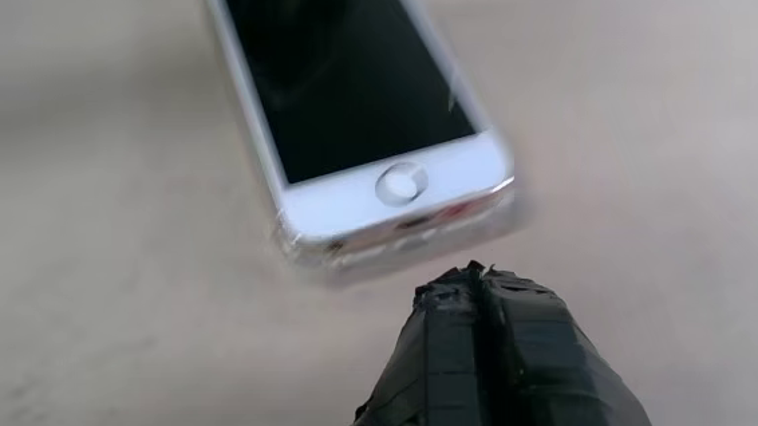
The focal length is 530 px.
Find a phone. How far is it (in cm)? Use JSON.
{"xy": [382, 156], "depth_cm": 13.0}
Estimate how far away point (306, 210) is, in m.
0.122
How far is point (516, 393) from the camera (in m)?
0.063
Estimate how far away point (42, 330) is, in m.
0.114
